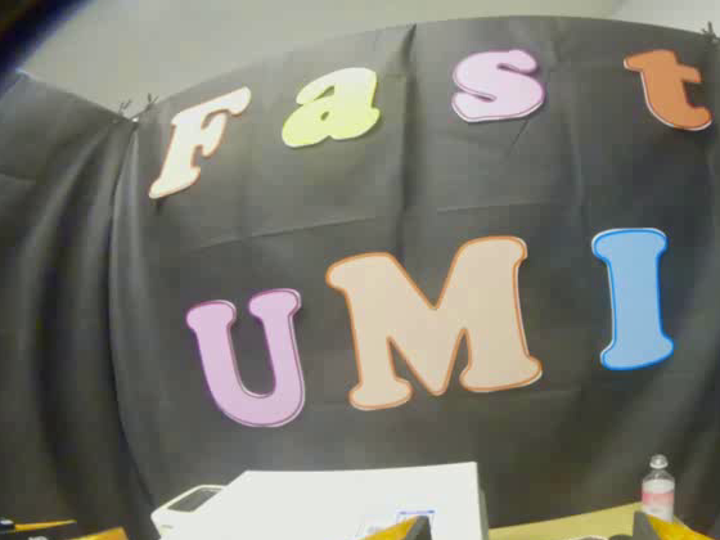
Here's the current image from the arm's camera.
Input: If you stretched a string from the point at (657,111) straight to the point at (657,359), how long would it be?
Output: They're about 25.5in apart.
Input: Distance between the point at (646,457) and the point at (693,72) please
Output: Just about 43.1in.
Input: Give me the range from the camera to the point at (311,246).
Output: The camera is 31.8in from the point at (311,246).
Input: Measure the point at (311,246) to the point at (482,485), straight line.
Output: 24.6in or so.
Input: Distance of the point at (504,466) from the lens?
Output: About 26.4in from the camera.
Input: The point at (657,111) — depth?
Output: Looks like 27.6in.
